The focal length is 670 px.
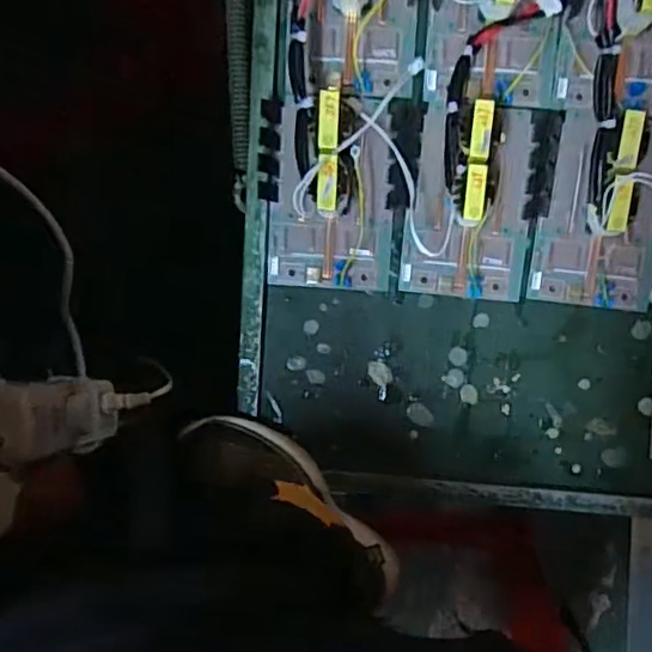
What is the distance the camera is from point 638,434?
1.968 feet

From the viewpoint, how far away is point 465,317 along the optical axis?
2.043 feet

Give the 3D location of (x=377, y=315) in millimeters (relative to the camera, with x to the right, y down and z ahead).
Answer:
(50, -8, 633)

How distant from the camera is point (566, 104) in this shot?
0.61 metres

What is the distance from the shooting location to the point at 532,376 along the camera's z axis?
0.62 meters

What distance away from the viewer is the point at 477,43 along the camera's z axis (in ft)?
1.95

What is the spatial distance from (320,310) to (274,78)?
0.674 feet

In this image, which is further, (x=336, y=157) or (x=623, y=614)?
(x=623, y=614)

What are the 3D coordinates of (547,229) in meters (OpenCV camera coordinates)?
(0.202, -0.085, 0.609)

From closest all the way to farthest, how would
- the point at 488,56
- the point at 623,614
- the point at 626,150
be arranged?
1. the point at 626,150
2. the point at 488,56
3. the point at 623,614

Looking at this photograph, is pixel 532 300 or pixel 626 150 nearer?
pixel 626 150

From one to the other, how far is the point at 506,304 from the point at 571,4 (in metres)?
0.26

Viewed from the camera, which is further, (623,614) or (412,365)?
(623,614)

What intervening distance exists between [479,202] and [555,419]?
21.7cm

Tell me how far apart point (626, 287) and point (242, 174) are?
36.4 cm

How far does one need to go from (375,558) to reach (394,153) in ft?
1.21

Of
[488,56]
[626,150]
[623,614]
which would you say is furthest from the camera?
[623,614]

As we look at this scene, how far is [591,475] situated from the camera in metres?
0.61

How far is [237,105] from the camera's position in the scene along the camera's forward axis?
64.9 centimetres

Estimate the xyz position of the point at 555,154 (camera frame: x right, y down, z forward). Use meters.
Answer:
(0.206, -0.149, 0.606)

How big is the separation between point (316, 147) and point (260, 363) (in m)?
0.20

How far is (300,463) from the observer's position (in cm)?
61.0

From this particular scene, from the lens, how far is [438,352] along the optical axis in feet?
2.06
